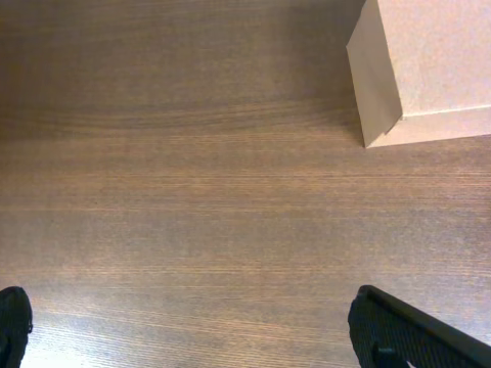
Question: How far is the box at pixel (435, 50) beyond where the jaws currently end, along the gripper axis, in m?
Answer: 0.235 m

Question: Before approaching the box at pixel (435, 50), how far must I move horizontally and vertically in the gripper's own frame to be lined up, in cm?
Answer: 20.6 cm to the right / 5.2 cm up

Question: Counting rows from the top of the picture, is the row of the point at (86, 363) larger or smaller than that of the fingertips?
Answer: larger

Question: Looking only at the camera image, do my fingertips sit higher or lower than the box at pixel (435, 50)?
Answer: lower

